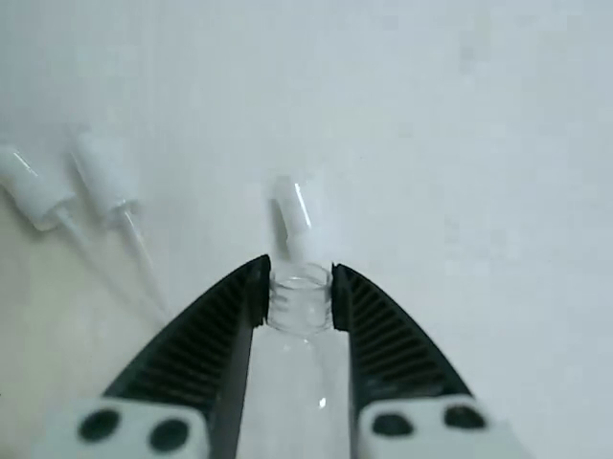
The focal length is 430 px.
point column 269, row 163 camera range ... 9.3 inches
depth to point column 325, row 241 ... 9.4 inches
measured depth of point column 85, row 99 ... 8.8 inches
which nearer point column 143, row 369 or point column 553, row 445 ... point column 143, row 369
